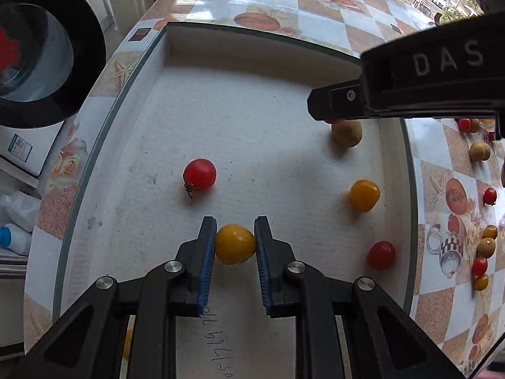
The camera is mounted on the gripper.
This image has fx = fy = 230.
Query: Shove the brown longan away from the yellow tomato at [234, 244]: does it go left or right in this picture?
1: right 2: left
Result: 1
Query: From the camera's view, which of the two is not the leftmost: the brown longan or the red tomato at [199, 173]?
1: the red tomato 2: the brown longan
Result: 2
